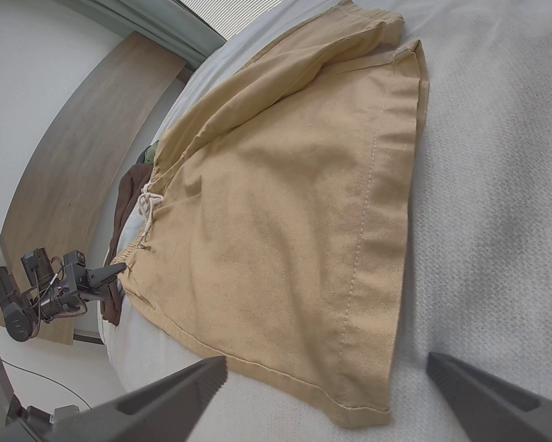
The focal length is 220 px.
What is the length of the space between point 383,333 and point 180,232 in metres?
0.256

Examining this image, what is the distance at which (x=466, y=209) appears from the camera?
0.245 ft

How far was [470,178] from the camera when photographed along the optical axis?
3.04 inches

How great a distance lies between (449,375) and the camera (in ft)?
0.164

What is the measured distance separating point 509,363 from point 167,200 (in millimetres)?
393

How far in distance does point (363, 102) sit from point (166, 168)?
1.134 feet

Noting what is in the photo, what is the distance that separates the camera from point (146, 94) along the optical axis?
3.371 ft

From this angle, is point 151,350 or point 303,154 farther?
point 151,350

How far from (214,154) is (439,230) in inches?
10.06

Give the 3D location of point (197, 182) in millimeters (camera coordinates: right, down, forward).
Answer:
(-95, -46, 268)

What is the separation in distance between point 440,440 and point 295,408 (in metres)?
0.076

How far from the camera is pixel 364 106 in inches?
5.18

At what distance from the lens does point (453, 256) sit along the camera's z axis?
0.239 feet

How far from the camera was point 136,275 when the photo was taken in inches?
12.58

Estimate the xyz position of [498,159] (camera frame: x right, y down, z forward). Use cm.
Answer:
(9.9, -3.3, 6.9)

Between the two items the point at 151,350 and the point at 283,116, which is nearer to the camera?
the point at 283,116

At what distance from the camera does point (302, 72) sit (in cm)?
18.7

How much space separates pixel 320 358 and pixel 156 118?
1.301 metres

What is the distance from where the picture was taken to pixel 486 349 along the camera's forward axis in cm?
4.9

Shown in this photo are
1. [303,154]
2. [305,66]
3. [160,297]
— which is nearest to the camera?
[303,154]

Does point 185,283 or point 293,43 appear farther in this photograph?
point 293,43

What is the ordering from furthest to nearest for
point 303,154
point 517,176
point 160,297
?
point 160,297 → point 303,154 → point 517,176

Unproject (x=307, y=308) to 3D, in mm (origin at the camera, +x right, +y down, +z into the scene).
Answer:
(15, 46, 111)
